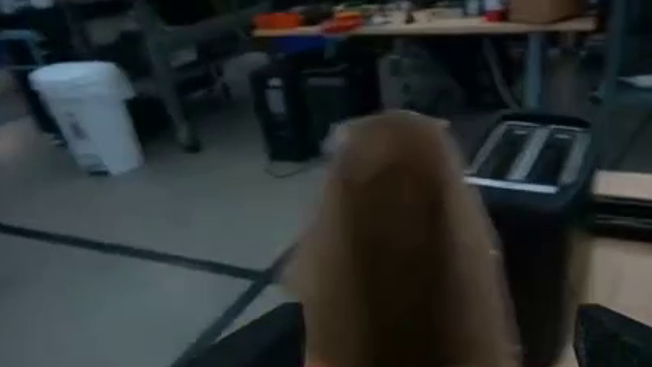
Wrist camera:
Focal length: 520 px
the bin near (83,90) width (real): 0.46 m
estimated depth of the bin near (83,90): 2.80 m
